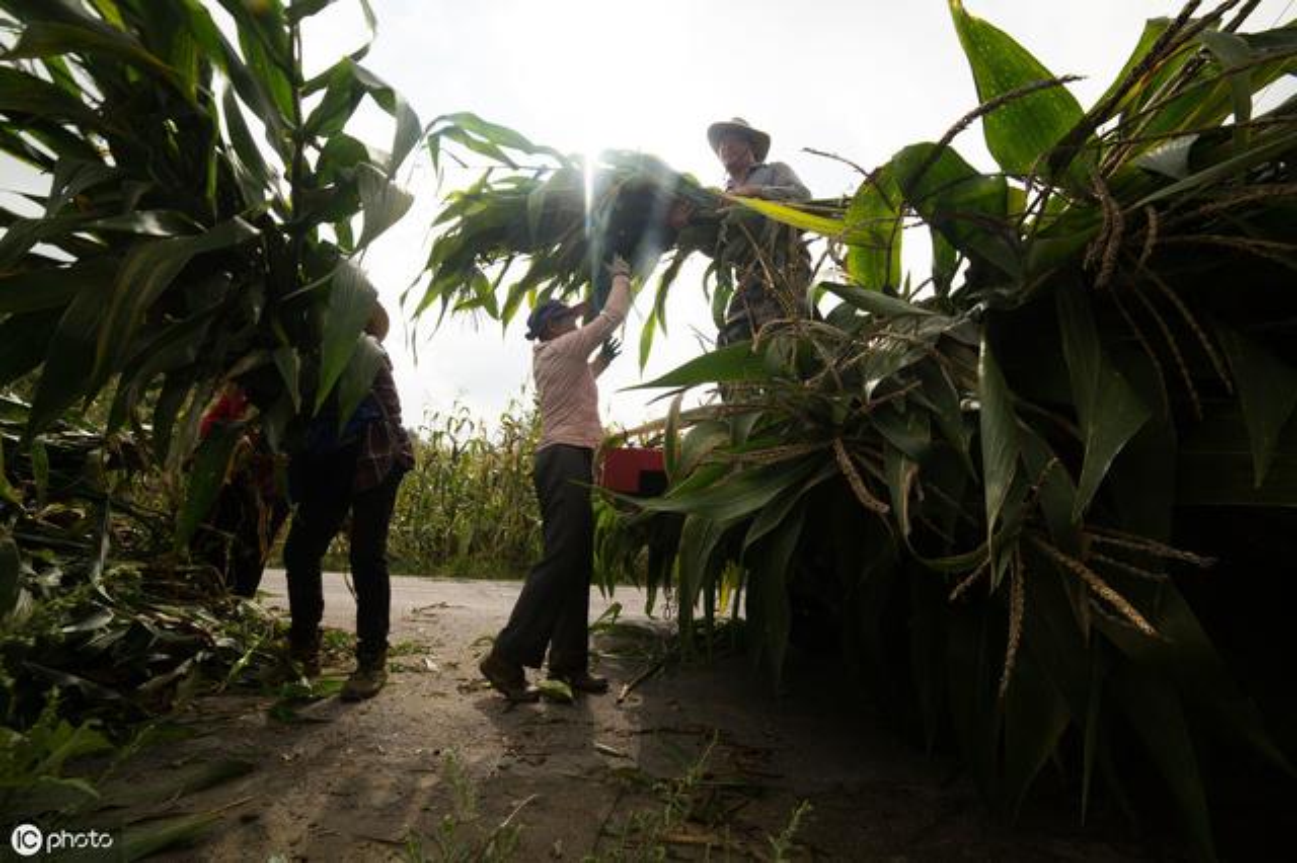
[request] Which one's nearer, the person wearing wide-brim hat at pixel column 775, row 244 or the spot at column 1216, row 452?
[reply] The spot at column 1216, row 452
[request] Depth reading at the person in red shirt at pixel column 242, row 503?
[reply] 4.03 m
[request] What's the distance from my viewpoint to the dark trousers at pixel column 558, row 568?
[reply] 3.84 m
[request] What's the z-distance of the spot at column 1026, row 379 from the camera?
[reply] 2.05 m
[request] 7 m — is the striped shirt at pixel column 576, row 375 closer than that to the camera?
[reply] Yes
